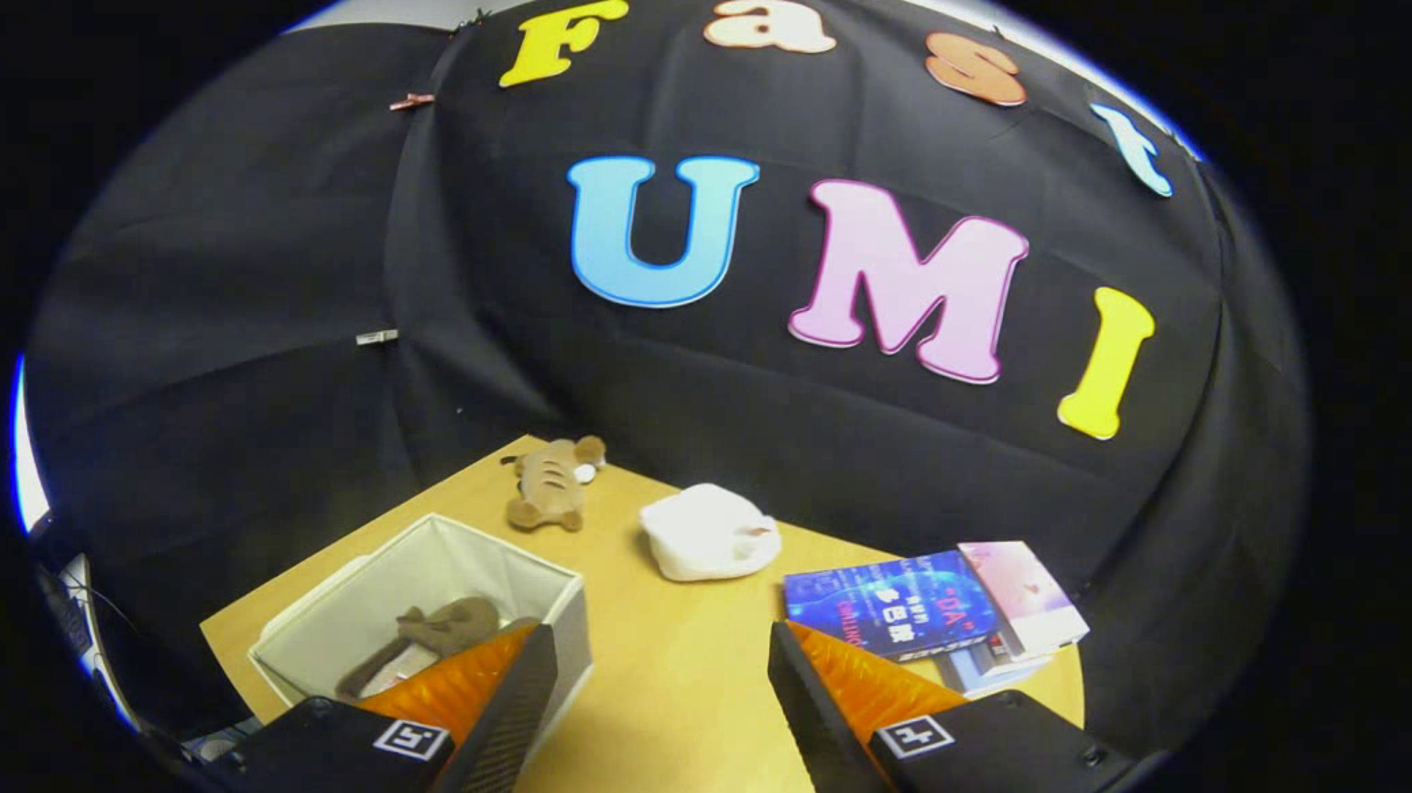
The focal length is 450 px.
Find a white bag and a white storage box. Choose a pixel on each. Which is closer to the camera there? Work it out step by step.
White bag: at (710, 530), depth ≈ 55.6 cm
White storage box: at (438, 564), depth ≈ 43.6 cm
Compare the depths: 43.6 < 55.6
Closer to the camera: white storage box
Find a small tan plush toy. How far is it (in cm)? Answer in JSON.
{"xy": [546, 503], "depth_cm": 65.6}
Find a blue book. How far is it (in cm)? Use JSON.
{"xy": [909, 609], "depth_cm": 46.4}
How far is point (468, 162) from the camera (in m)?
0.75
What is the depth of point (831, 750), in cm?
7.8
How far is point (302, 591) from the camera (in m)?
0.44
